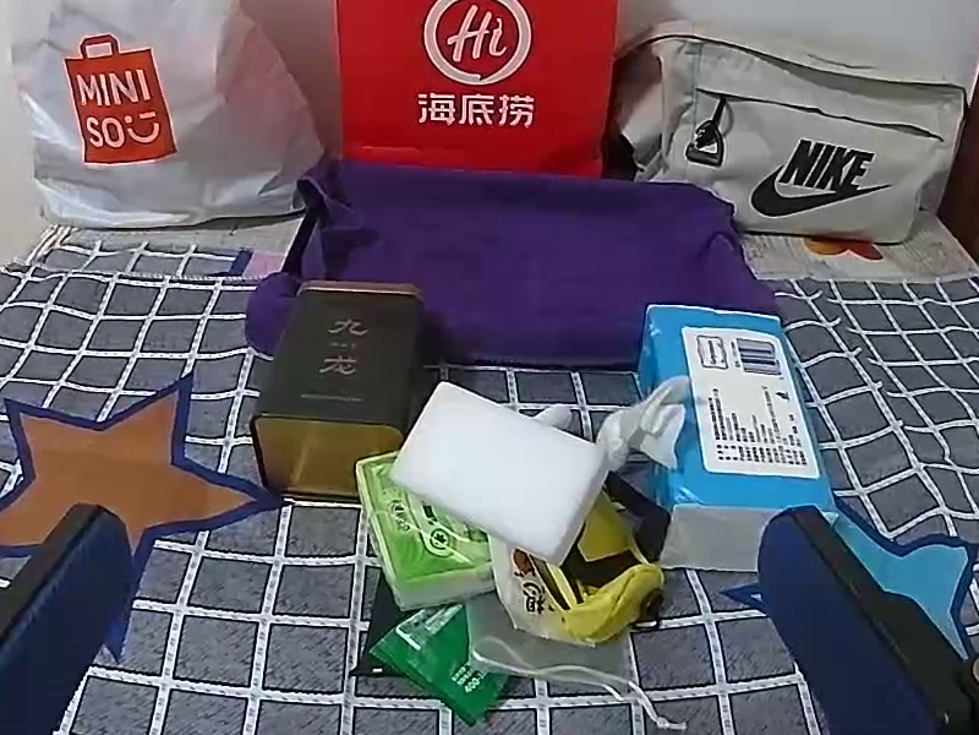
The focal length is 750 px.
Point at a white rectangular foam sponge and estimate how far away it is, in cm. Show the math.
Position in the image: (503, 472)
Endpoints: (414, 426), (587, 511)
Size in the image = sqrt((587 - 414)**2 + (511 - 426)**2) = 193 px
Real size ~ 8.1 cm
Depth = focal length * real size / size in the image = 750 * 8.1 / 193 = 31.5 cm
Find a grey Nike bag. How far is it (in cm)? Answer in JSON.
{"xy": [815, 140], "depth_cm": 59.4}
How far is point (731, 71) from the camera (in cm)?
59.2
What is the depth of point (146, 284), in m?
0.544
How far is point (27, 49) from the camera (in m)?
0.522
